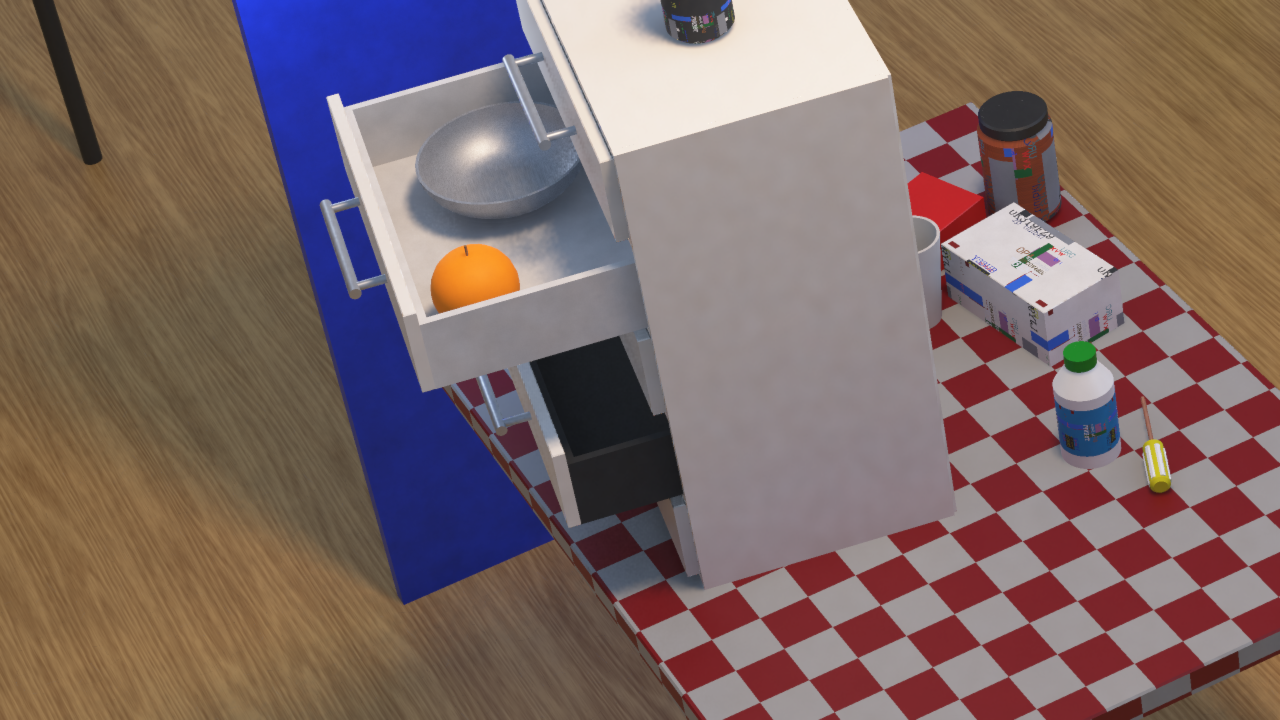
the bottle breadth: 0.05 m.
width (the jar near <1018, 154>): 0.07 m.
the jar near <1018, 154> size along longest axis: 0.12 m.
